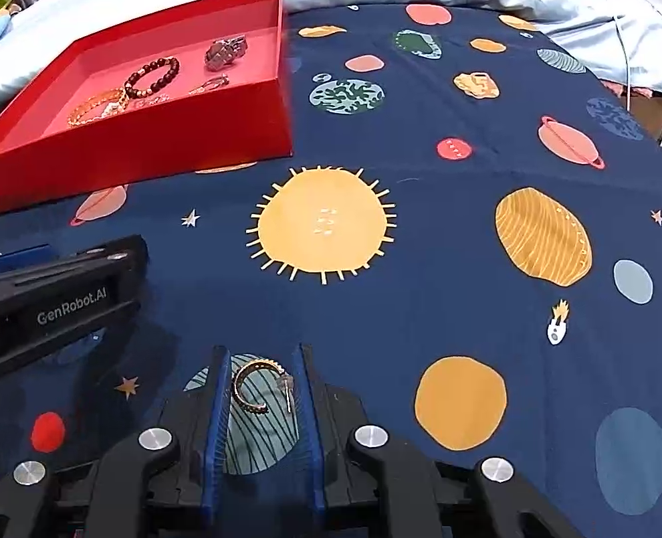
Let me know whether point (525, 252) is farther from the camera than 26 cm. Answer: No
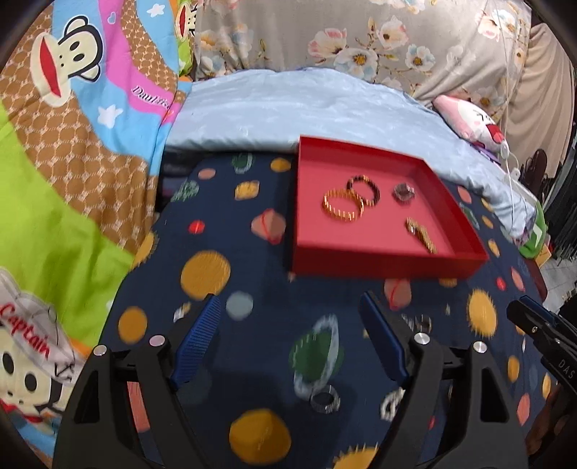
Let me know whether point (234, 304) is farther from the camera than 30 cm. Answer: No
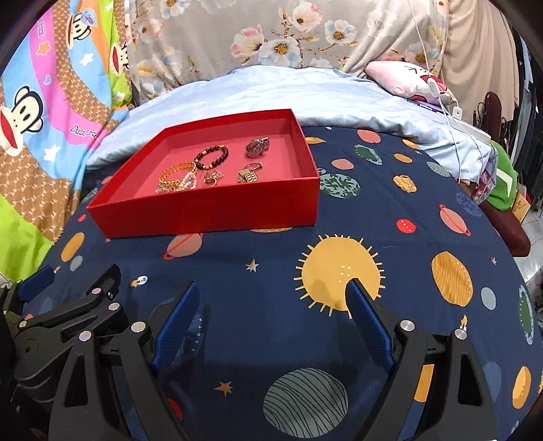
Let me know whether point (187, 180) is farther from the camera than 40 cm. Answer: No
